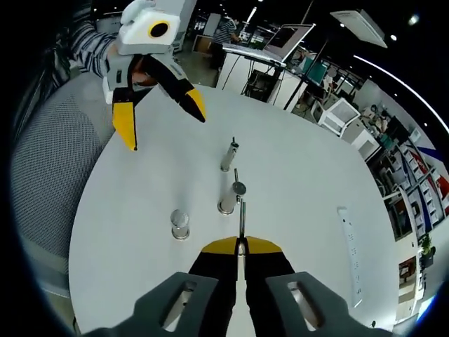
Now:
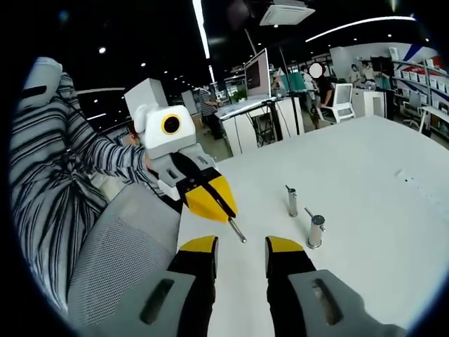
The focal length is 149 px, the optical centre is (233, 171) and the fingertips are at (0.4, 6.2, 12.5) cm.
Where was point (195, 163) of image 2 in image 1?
[171, 71]
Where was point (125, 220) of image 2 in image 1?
[78, 102]
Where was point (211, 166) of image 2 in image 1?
[184, 77]
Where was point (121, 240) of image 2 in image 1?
[64, 121]
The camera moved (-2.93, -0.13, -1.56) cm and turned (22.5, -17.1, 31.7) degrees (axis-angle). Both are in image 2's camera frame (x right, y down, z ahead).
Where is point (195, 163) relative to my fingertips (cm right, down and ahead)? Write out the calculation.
In image 1: (171, 71)
Lens distortion: too large to triangulate
Depth by eye ≈ 18.8 cm
Right of the camera ≈ -5.0 cm
Down from the camera ≈ -1.1 cm
Offset = (right, down, depth) − fingertips = (-5.0, -1.1, 18.8) − (0.4, 6.2, 12.5) = (-5.4, -7.3, 6.3) cm
If I closed now, would that point be between the fingertips? no
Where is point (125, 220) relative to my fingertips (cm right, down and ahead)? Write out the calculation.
In image 1: (78, 102)
Lens distortion: too large to triangulate
Depth by eye ≈ 24.6 cm
Right of the camera ≈ -23.4 cm
Down from the camera ≈ 10.6 cm
Offset = (right, down, depth) − fingertips = (-23.4, 10.6, 24.6) − (0.4, 6.2, 12.5) = (-23.8, 4.4, 12.1) cm
If I closed now, would that point be between the fingertips? no
